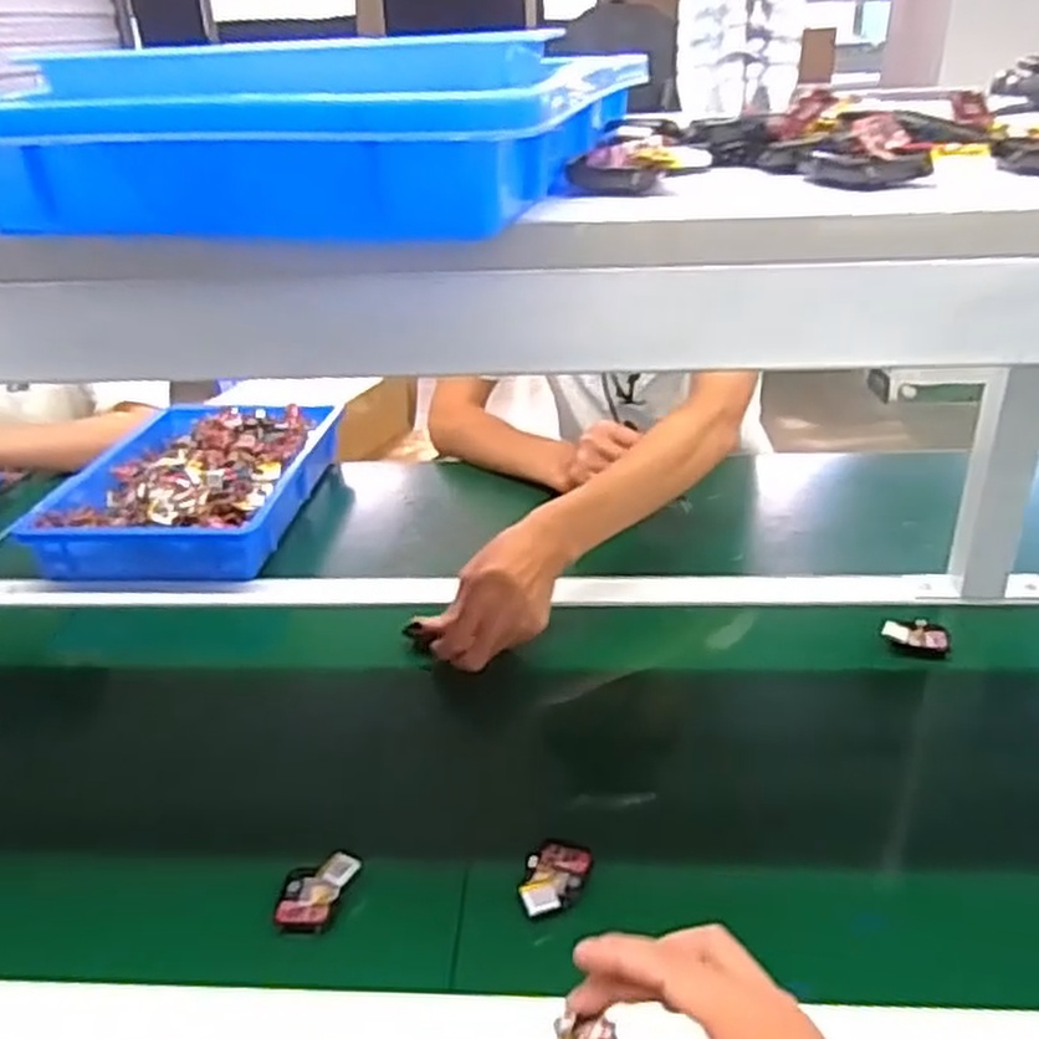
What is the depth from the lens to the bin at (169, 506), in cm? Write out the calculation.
Edges: (15, 539), (341, 410)
Physical size parallel to the image plane ~ 40.3 cm
Size in the image = sqrt((341 - 15)**2 + (539 - 410)**2) = 351 px
Focal length ~ 920 px
Distance from the camera = focal length * physical size / size in the image = 920 * 40.3 / 351 = 105.6 cm
